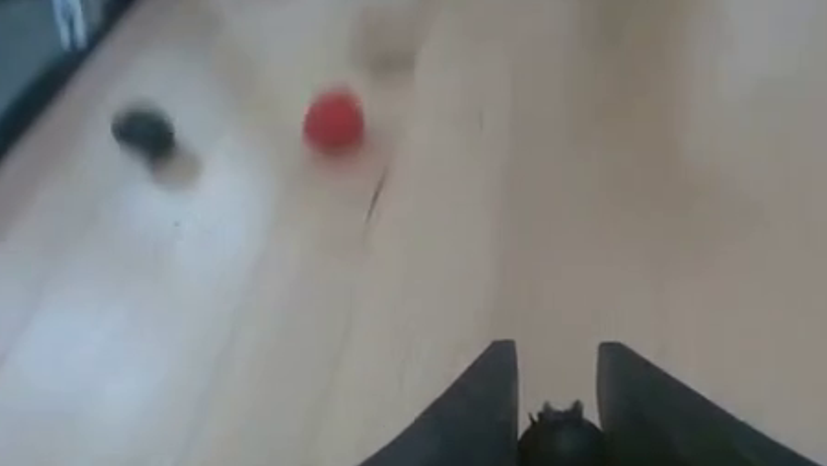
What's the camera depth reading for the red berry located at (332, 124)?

24.9 cm

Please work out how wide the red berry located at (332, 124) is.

2.5 cm

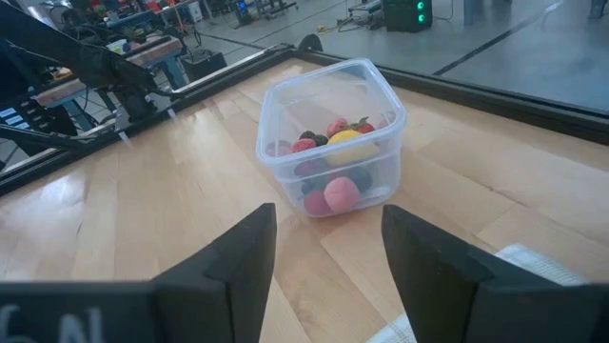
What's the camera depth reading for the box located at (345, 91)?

37.4 cm

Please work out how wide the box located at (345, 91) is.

11.5 cm

